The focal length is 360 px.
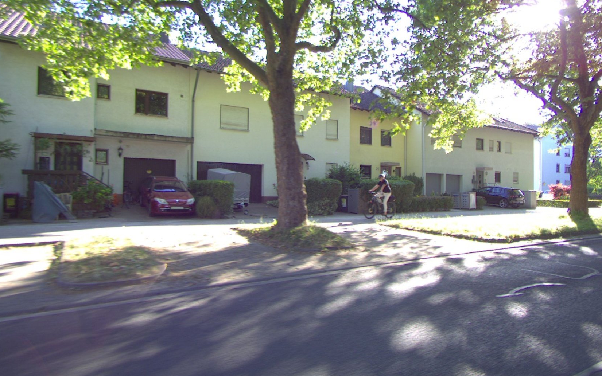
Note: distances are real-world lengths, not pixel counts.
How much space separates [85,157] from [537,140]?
68246mm

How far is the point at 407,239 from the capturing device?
952cm

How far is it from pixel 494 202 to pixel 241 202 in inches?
798

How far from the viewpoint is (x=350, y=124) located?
85.8 feet

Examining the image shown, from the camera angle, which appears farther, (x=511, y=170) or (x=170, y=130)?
(x=511, y=170)

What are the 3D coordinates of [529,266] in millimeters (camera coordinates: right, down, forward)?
(4234, 1393, 6859)

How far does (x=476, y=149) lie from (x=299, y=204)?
28415mm

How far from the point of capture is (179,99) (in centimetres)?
1816

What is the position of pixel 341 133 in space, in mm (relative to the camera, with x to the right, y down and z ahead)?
(2677, -3539, 24120)

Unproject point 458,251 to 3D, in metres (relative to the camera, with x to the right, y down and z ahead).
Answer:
(3.49, 1.37, 8.14)

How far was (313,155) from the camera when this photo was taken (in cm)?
2290

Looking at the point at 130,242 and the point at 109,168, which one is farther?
the point at 109,168

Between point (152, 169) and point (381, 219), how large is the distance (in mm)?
11555

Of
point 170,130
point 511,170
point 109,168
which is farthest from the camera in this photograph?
point 511,170

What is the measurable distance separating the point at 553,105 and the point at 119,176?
21764 millimetres

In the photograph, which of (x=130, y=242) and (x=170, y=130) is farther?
(x=170, y=130)

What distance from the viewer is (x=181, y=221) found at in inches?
472

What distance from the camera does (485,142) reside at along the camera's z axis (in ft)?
108

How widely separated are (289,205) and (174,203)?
22.8 feet

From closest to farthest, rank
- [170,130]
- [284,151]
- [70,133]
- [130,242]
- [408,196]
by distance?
[130,242] → [284,151] → [70,133] → [170,130] → [408,196]

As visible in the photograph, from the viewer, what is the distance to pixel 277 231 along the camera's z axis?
845 cm

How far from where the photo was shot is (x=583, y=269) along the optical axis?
675 cm

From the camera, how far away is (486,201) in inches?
1112
